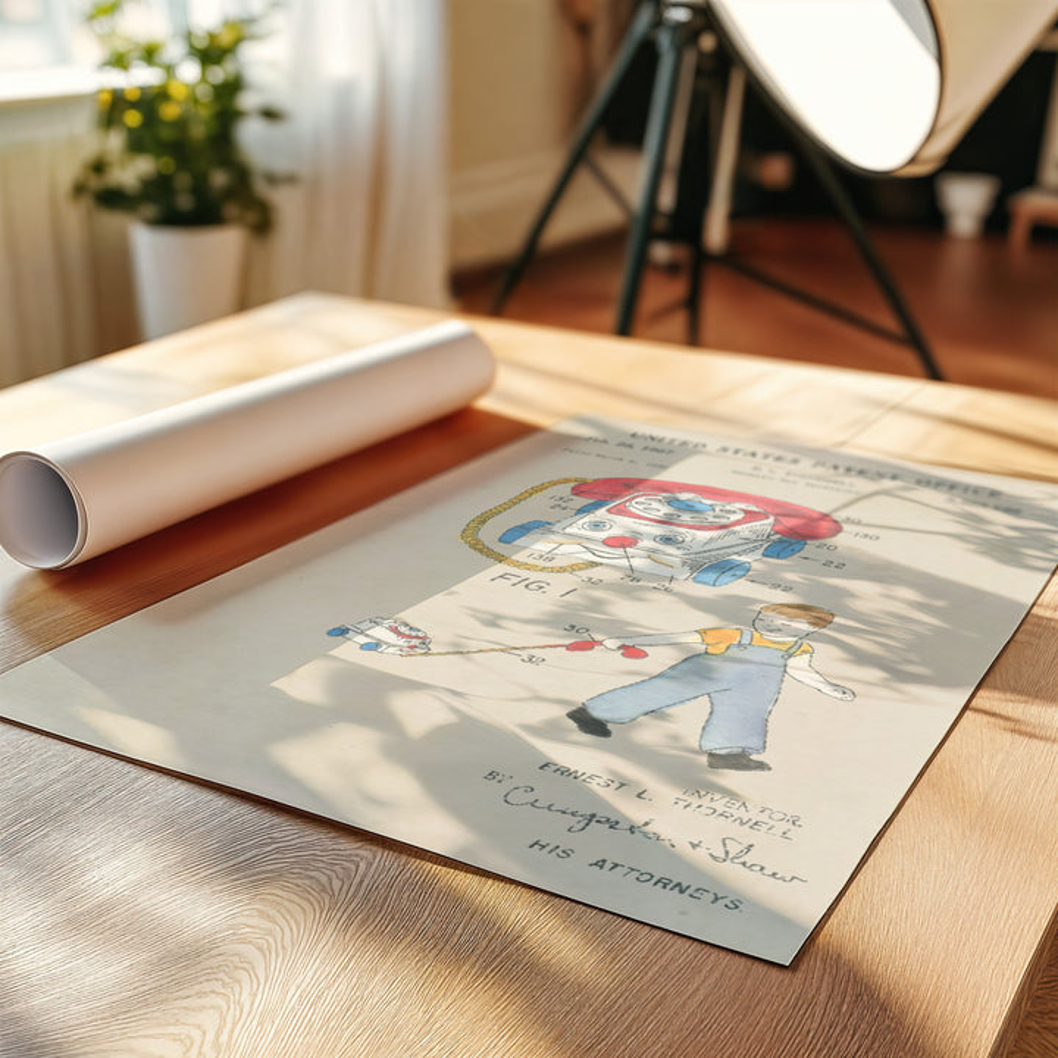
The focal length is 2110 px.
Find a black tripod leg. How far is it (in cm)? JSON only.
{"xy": [653, 165], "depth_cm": 367.8}
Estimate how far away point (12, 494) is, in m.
2.202
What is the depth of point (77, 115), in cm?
511.9
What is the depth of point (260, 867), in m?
1.693
